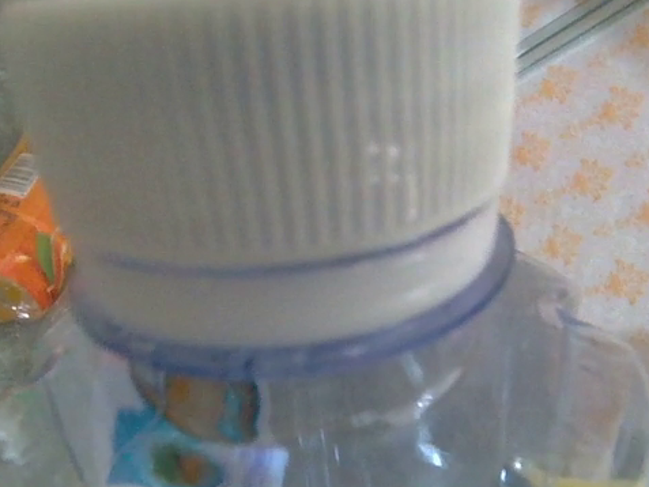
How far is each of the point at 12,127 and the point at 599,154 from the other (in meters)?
0.659

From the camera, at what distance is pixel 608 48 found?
0.697 meters

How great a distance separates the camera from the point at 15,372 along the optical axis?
1.027 ft

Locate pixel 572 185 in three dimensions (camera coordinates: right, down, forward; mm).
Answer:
(335, -78, 721)

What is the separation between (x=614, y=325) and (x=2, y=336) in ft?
2.183

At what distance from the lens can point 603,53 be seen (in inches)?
27.60

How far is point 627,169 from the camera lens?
67.1cm

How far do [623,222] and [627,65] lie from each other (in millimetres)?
198

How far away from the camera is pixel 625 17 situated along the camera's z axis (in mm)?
684

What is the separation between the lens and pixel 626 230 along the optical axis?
667 millimetres

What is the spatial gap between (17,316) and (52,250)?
0.046 m

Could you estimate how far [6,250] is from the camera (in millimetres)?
275

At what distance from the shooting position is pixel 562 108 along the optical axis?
0.737 metres

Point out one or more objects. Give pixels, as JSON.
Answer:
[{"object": "clear bottle", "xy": [313, 399]}, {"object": "white cap", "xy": [259, 127]}]

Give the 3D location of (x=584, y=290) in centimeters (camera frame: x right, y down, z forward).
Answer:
(34.5, 6.2, 69.8)
